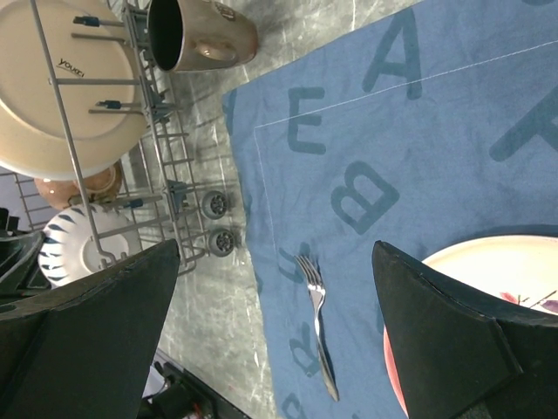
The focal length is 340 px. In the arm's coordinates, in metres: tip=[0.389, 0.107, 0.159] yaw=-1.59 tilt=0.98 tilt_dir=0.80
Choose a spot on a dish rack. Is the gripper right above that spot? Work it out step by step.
Dish rack: pixel (171, 209)
Where the gripper would land: (424, 198)
Error right in the picture ≈ -0.250 m
Error up in the picture ≈ -0.045 m
Picture right, in the arm's axes = (cos(yaw), sin(yaw)) = (cos(-1.59), sin(-1.59)) = (-0.019, -1.000)
Picture up, in the arm's axes = (-sin(yaw), cos(yaw)) = (1.000, -0.019)
Move = error right × picture right + error up × picture up = -0.250 × (-0.019, -1.000) + (-0.045) × (1.000, -0.019) = (-0.040, 0.251) m
Goal = tip + move = (0.389, 0.107) + (-0.040, 0.251) = (0.349, 0.358) m
Distance to move = √((-0.040)² + 0.251²) = 0.254 m
Lined up (within 0.02 m)? 0.254 ≥ 0.02, so no
